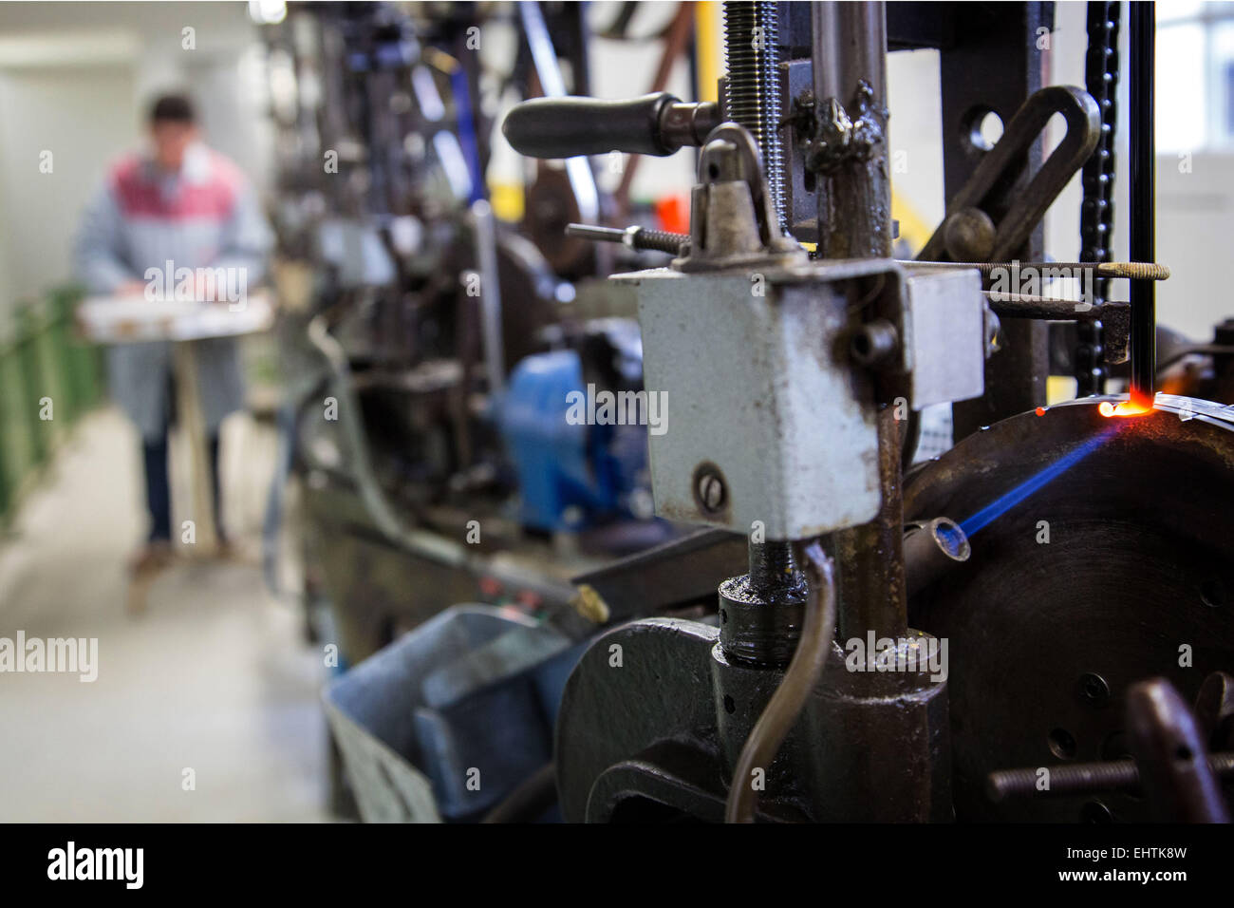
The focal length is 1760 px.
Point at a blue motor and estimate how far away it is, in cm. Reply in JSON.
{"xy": [574, 434], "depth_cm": 195.2}
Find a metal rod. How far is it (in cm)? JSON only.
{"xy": [489, 295], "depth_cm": 218.6}
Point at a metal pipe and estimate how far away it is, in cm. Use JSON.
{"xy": [932, 551], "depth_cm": 100.2}
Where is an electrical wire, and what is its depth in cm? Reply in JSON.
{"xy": [789, 687], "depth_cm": 89.0}
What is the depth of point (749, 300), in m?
0.86
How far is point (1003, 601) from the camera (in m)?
1.03
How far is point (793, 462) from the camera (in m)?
0.87
